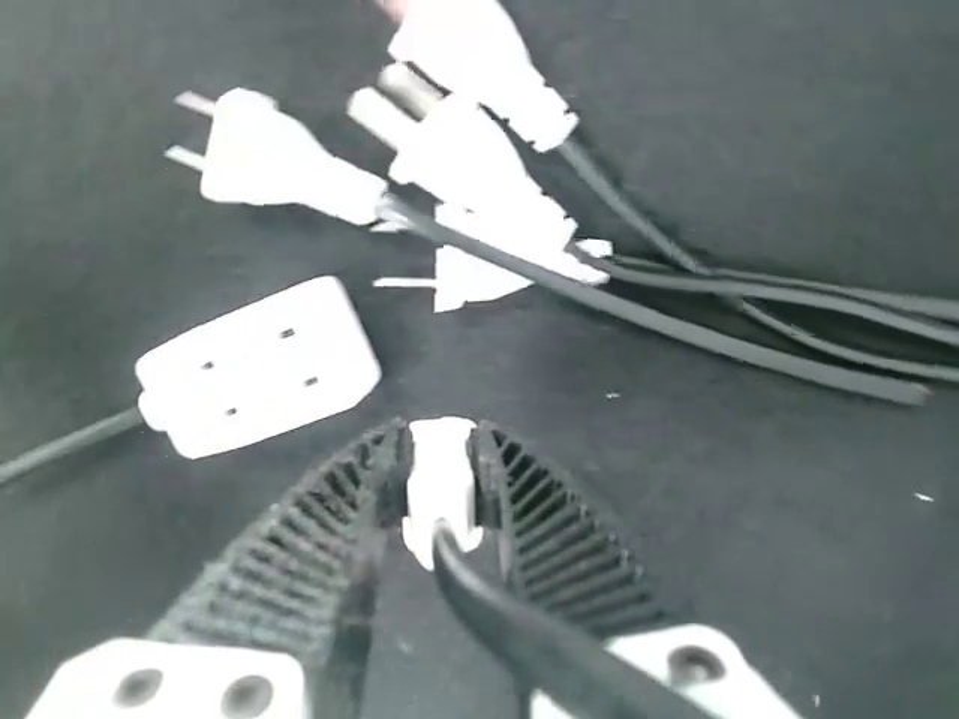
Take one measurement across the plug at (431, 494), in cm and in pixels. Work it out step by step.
True size ~ 1.2 cm
Edges: (407, 496), (474, 492)
Size in pixels = sqrt((474 - 407)**2 + (496 - 492)**2) = 67 px
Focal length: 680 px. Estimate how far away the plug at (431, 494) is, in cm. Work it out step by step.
Depth = focal length * true size / size in pixels = 680 * 1.2 / 67 = 12.2 cm
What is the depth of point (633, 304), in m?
0.158
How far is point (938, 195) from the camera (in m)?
0.151
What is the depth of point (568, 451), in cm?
17.0
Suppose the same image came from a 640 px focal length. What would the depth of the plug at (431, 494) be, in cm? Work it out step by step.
Depth = focal length * true size / size in pixels = 640 * 1.2 / 67 = 11.5 cm
